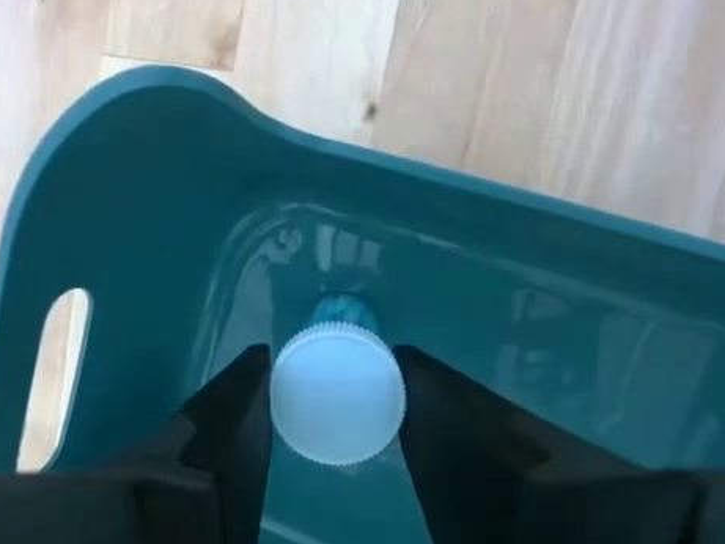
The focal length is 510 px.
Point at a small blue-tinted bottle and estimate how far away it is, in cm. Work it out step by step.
Position in the image: (335, 393)
Endpoints: (303, 329), (368, 458)
Size in pixels = √((368 − 303)² + (458 − 329)²) = 144 px
True size ≈ 2.7 cm
Depth = focal length × true size ÷ size in pixels = 510 × 2.7 ÷ 144 = 9.6 cm
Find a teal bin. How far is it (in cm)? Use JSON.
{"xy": [143, 181], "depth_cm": 10.7}
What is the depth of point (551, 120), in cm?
14.1
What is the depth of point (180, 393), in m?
0.17
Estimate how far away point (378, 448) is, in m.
0.10
